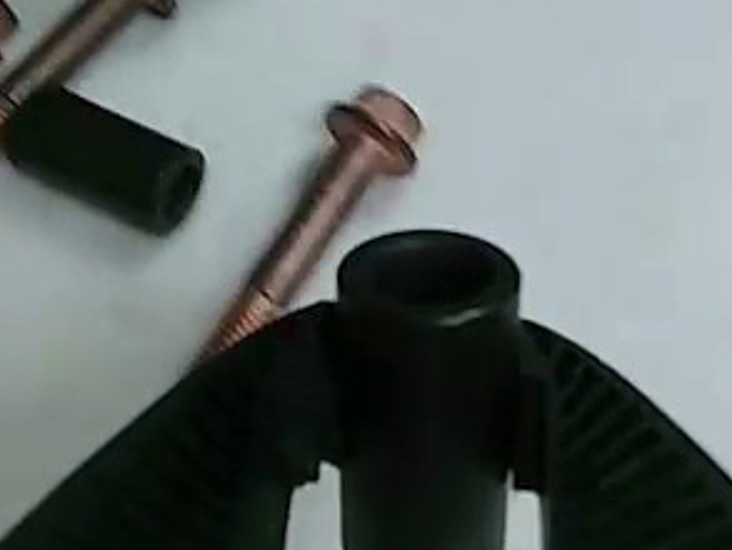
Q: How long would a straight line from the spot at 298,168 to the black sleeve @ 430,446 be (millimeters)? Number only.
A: 112
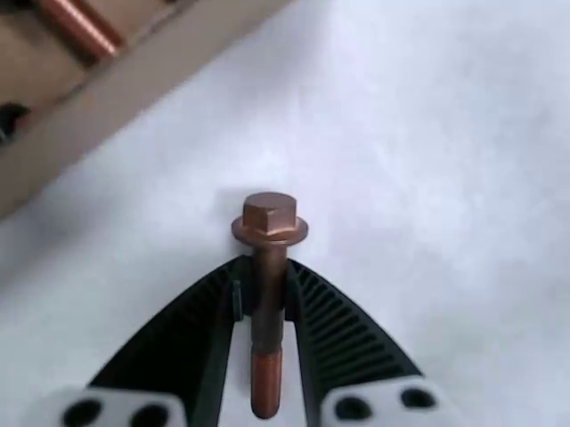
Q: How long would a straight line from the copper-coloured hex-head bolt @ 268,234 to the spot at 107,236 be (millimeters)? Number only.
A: 55
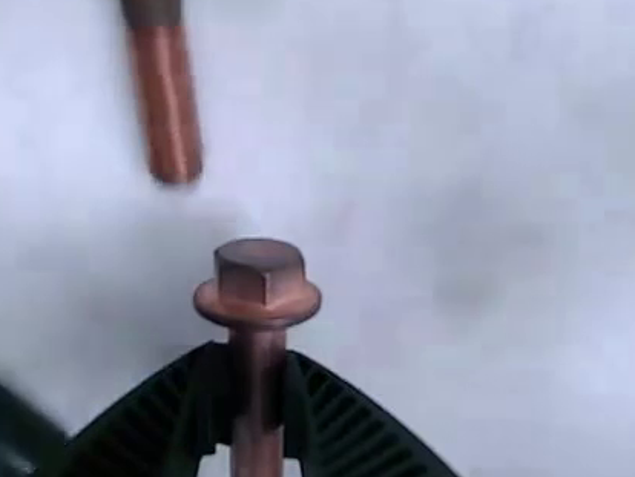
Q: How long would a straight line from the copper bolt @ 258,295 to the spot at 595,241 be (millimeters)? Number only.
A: 67
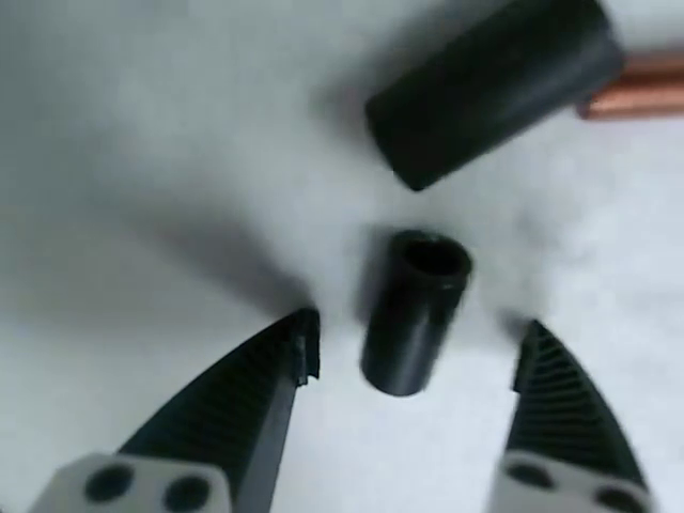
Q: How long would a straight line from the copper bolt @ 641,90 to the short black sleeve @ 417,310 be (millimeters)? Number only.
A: 51
